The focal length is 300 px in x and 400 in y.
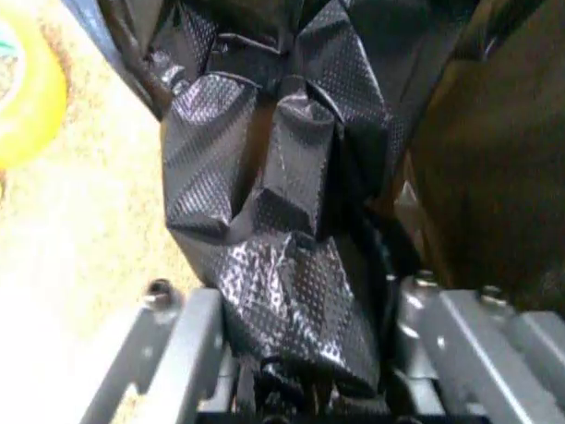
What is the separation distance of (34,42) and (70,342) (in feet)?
0.721

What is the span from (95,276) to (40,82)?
0.494 ft

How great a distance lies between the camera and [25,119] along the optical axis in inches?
11.00

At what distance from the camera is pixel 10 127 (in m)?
0.273

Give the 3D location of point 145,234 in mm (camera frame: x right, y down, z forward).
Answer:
(-141, 17, 305)

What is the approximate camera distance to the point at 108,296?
0.289 m

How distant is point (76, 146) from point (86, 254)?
0.284ft

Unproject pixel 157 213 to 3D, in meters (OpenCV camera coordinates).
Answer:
(-0.131, 0.002, 0.311)

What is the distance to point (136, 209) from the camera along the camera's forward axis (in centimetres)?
30.7

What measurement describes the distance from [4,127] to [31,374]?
17.1 centimetres

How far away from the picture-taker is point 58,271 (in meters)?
0.284

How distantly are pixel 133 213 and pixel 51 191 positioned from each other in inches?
3.20

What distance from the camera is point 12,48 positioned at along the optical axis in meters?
0.295

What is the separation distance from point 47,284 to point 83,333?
0.050 m

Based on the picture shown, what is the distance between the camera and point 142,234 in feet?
0.999

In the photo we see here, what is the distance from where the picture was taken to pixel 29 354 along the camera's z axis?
0.878 feet

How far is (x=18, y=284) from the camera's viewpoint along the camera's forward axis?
27.6 cm

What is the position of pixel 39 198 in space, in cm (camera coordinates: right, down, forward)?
(-24.3, -1.0, 29.2)
